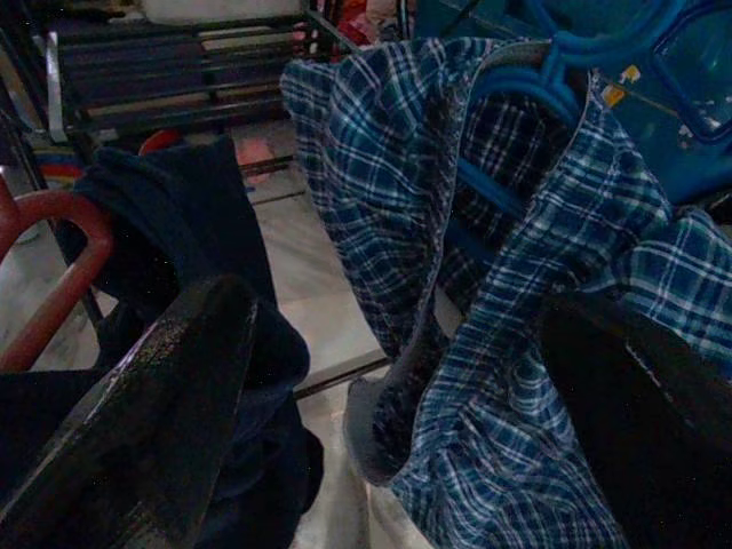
ok so the plaid shirt seen at (502,285) and the spot at (570,389), which one is further away from the camera in this shot
Tell me briefly.
Answer: The plaid shirt seen at (502,285) is deeper.
In this image, is the spot at (699,398) over 3 centimeters away from the camera? Yes or no?
Answer: Yes
Along the camera's optical axis, how much farther is the spot at (541,129) than the spot at (699,443) (centimetres)? Tell me briefly.
Answer: 17.7 centimeters, approximately.
What's the 3D distance the plaid shirt seen at (502,285) to the spot at (404,251) (centimetres)? Tell me briefly.
Answer: Estimated: 8.1 centimeters.
How far away from the viewer does the spot at (631,349) sit (centimetres)? Tell me briefly.
Answer: Around 7.3 centimeters.
